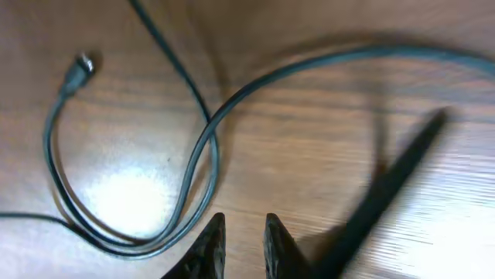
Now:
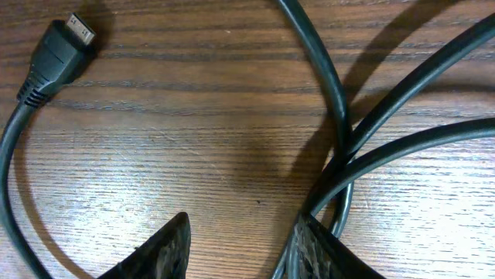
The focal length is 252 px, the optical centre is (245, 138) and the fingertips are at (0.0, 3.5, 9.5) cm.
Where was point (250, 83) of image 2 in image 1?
[162, 92]
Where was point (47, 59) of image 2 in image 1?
[71, 76]
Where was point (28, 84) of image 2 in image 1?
[63, 87]
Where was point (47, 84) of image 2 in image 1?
[71, 87]
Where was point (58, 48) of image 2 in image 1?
[76, 71]
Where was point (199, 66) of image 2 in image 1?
[140, 82]
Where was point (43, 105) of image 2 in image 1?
[69, 97]
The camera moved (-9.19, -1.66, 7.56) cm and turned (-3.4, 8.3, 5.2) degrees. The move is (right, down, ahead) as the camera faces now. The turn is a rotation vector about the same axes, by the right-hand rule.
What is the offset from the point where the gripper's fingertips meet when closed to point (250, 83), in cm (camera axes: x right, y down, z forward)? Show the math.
Same point in image 1: (162, 92)
Lens distortion: small
Corrected for the turn = (162, 92) rotated by (3.4, -8.3, -5.2) degrees = (113, 83)
Disparity in x = 113 - 250 = -137 px
Pixels from centre = 113 - 245 = -132 px
Depth = (focal length * move right - pixels from centre * move ahead) / disparity = (252 * (-9.19) - (-132) * 7.56) / (-137) = (-2315.88 - (-997.92)) / (-137) = -1317.96 / (-137) = 9.6 cm
Right of the camera = (x - centre x) * depth / focal length = (250 - 245) * 9.6 / 252 = 0.2 cm
Down from the camera = (y - centre y) * depth / focal length = (83 - 138) * 9.6 / 252 = -2.1 cm
Offset = (right, down, depth) - fingertips = (0.2, -2.1, 9.6) - (0.0, 3.5, 9.5) = (0.2, -5.6, 0.1) cm
If I closed now, would that point be between the fingertips? no
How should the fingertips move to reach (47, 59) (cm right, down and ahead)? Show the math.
Same point in image 1: (71, 76)
Lens distortion: too large to triangulate
Depth by eye: about 9.6 cm
Right of the camera = (x - centre x) * depth / focal length = (47 - 245) * 9.6 / 252 = -7.5 cm
Down from the camera = (y - centre y) * depth / focal length = (59 - 138) * 9.6 / 252 = -3.0 cm
Offset = (right, down, depth) - fingertips = (-7.5, -3.0, 9.6) - (0.0, 3.5, 9.5) = (-7.5, -6.5, 0.1) cm
If I closed now, would that point be between the fingertips? no
